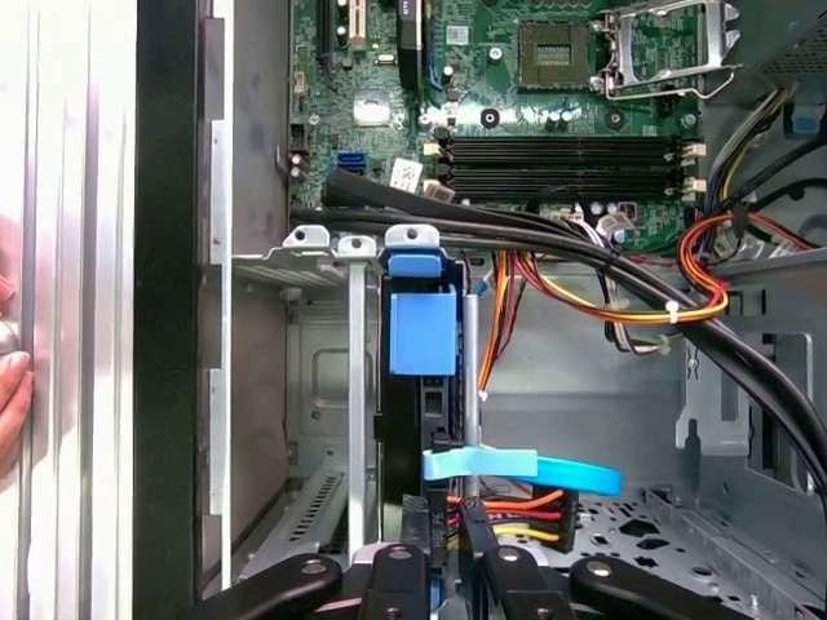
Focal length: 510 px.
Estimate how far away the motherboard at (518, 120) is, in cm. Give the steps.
Real size ≈ 24.5 cm
Opposite edges: (290, 112), (700, 128)
Size in the image = sqrt((700 - 290)^2 + (128 - 112)^2) = 410 px
Depth = focal length * real size / size in the image = 510 * 24.5 / 410 = 30.5 cm
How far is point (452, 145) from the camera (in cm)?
29.6
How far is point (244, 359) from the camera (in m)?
0.239
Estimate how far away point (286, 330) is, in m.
0.316
